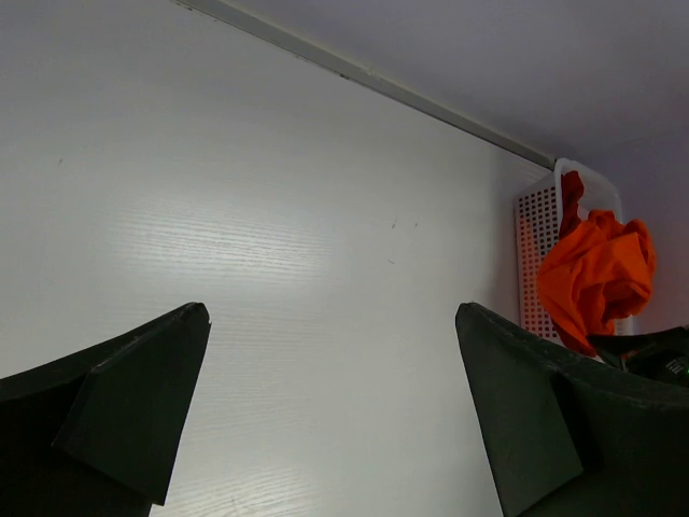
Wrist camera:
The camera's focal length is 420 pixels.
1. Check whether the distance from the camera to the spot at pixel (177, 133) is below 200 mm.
No.
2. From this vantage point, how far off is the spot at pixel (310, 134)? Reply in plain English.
Depth: 527 mm.
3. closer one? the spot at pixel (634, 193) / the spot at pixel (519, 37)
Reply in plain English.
The spot at pixel (519, 37) is closest.
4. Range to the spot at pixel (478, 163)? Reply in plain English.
Depth: 735 mm.
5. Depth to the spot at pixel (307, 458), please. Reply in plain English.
Around 471 mm.
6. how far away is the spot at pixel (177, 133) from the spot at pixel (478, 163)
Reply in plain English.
roughly 509 mm
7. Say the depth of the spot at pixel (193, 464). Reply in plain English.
Somewhere near 398 mm.
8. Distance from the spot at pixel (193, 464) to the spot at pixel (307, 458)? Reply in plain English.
I'd say 128 mm.
